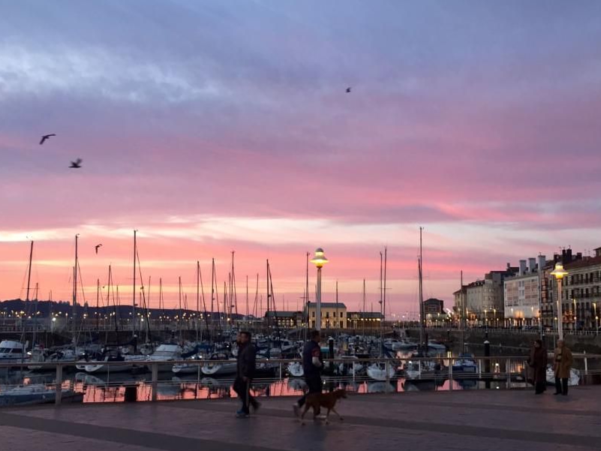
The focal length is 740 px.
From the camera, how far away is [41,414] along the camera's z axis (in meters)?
17.0

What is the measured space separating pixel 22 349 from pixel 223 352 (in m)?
21.7

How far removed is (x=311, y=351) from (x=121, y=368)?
58716 millimetres

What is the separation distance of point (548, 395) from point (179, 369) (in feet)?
149

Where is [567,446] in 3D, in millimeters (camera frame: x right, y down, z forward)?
(4730, 3926, 13284)

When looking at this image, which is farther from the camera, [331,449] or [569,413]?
[569,413]

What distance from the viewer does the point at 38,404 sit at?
18933 mm

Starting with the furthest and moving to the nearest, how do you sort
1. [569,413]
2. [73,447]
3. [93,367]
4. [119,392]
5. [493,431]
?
[93,367]
[119,392]
[569,413]
[493,431]
[73,447]

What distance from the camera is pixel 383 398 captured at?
22.0m

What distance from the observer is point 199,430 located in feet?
48.7

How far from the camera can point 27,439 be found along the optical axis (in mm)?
13505

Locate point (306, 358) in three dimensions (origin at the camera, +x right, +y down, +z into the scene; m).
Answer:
(0.14, 3.06, 17.04)

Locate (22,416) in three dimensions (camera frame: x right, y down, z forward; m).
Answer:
(-6.38, 4.38, 16.79)

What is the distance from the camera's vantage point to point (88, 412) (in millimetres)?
17676

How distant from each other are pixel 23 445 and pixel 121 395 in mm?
31373

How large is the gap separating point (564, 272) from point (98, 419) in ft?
67.3

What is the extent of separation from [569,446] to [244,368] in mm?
7412

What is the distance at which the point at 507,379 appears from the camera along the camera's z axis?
2683 cm

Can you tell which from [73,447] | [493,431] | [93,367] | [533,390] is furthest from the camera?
[93,367]

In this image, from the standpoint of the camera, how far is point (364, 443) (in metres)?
13.5

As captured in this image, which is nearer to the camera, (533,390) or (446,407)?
(446,407)

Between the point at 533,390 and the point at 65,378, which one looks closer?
the point at 533,390

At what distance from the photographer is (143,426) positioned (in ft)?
50.1
